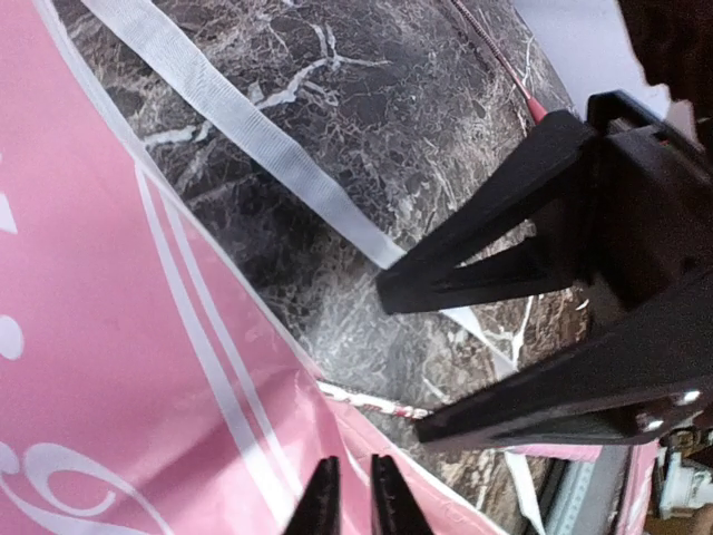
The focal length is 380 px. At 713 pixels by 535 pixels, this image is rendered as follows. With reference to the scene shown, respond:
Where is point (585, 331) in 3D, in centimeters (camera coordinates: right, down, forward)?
(24.4, 6.4, 33.7)

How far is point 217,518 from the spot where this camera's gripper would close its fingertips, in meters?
0.06

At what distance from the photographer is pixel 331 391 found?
5.87 inches

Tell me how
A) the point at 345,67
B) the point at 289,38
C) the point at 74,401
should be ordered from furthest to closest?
the point at 345,67 → the point at 289,38 → the point at 74,401

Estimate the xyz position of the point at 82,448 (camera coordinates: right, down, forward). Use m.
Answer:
(-0.079, 0.054, 0.087)

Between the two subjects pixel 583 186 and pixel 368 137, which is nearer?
pixel 583 186

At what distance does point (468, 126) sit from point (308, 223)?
16.1 cm

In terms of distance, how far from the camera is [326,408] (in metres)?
0.14

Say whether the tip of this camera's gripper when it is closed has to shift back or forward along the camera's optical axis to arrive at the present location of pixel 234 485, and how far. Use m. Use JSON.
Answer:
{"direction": "forward", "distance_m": 0.020}

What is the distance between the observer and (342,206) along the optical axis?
0.576 ft

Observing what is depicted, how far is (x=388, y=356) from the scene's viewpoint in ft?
0.58

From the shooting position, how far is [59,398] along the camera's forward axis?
8.5cm

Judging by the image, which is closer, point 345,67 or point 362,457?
point 362,457

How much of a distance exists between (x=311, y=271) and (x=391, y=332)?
0.169ft

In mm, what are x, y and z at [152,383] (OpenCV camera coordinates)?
(-59, 35, 102)

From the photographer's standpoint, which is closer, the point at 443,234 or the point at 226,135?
the point at 443,234

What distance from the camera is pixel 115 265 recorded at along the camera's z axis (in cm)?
9.9

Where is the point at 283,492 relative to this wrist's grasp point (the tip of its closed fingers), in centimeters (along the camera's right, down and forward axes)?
(-2.6, 2.8, 3.0)

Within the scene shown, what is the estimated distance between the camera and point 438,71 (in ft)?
0.80

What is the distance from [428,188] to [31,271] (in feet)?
0.64

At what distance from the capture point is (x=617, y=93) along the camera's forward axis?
9.5 centimetres

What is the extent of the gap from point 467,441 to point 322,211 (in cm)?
11.8

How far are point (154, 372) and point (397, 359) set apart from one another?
11.5 cm

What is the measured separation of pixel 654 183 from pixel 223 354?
13.4 centimetres

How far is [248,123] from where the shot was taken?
0.15 meters

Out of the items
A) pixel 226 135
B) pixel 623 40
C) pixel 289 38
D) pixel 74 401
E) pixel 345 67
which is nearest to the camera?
pixel 74 401

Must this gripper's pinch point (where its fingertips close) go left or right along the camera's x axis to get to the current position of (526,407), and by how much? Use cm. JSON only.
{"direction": "right", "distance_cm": 3.3}
